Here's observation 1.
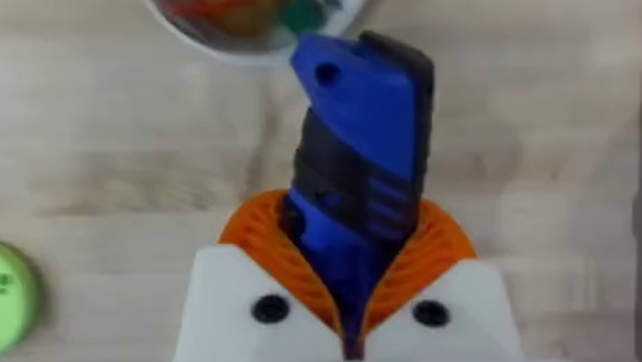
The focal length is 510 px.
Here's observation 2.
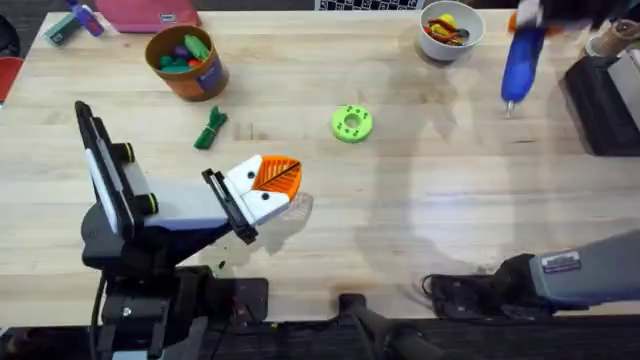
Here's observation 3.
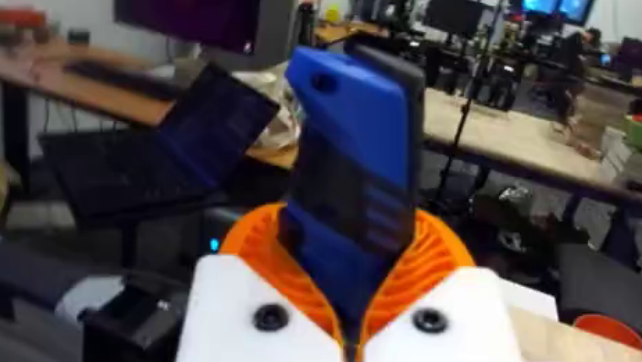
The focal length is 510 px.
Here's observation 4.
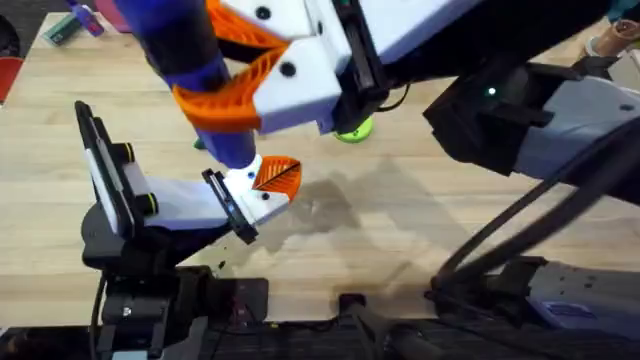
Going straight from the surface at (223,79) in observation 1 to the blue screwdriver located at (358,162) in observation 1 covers 26 centimeters.
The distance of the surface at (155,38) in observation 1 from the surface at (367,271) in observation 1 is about 29 centimeters.
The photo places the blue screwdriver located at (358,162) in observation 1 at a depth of 15 centimeters.
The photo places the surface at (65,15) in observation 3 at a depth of 231 centimeters.
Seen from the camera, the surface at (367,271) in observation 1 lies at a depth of 16 centimeters.
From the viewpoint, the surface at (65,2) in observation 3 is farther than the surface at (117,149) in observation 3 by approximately 126 centimeters.
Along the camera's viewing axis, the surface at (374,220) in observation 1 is 15 centimeters out.
